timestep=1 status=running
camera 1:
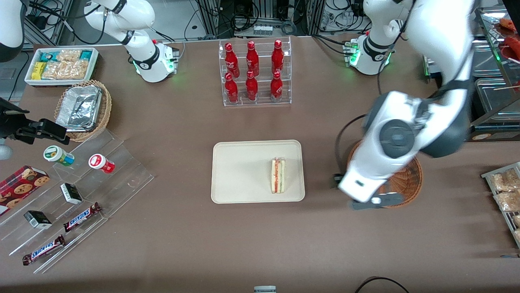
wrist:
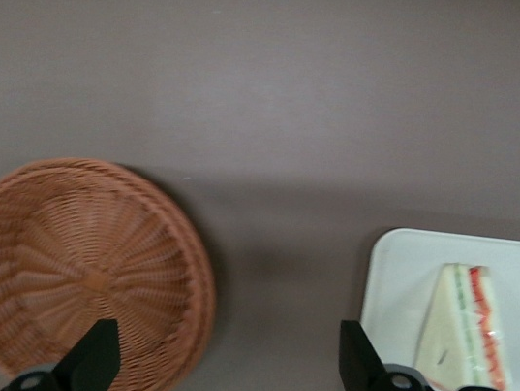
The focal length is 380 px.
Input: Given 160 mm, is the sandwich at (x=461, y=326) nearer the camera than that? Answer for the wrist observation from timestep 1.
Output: No.
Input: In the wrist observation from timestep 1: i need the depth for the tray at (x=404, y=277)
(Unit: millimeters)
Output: 431 mm.
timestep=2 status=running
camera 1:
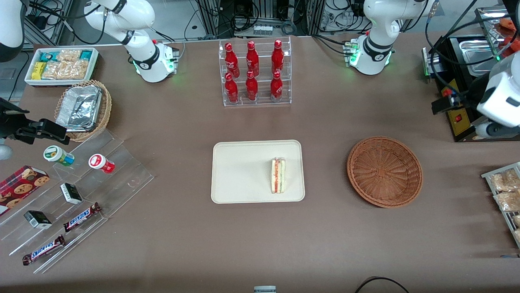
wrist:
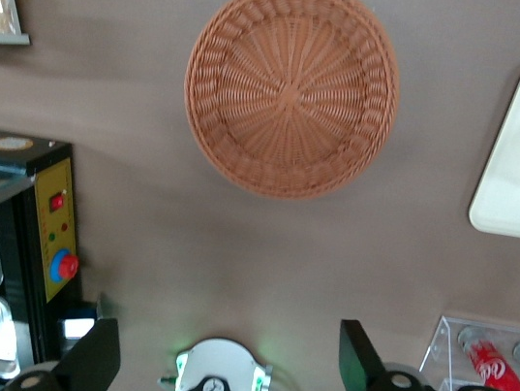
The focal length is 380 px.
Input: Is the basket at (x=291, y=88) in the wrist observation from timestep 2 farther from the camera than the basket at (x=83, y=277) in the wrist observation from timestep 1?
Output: Yes.
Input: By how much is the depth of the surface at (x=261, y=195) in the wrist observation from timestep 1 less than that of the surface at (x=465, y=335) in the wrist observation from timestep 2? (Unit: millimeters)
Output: 246 mm.
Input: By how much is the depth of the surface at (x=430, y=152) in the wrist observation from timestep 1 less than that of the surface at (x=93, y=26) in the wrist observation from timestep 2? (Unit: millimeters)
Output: 154 mm.
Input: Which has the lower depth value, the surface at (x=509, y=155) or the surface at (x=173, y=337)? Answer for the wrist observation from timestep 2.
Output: The surface at (x=509, y=155).
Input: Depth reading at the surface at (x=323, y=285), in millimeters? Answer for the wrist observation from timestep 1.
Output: 442 mm.
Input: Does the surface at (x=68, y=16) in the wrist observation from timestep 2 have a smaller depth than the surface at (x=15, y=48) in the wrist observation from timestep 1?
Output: No.
